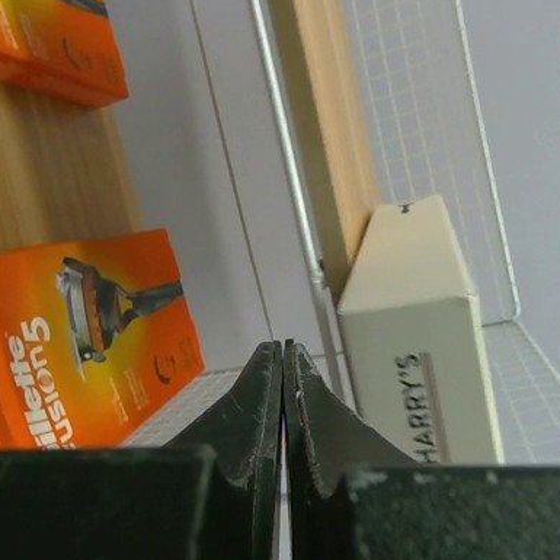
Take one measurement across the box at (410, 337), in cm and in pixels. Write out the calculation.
Physical size ≈ 3.3 cm
Endpoints: (345, 348), (480, 327)
Size in the image = √((480 - 345)² + (348 - 327)²) = 137 px
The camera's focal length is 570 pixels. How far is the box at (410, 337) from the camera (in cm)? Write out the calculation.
Depth = focal length × physical size / size in the image = 570 × 3.3 / 137 = 13.7 cm
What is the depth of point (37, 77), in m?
0.293
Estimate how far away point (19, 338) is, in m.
0.230
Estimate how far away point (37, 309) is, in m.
0.243
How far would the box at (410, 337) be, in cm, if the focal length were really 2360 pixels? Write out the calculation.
Depth = focal length × physical size / size in the image = 2360 × 3.3 / 137 = 56.8 cm
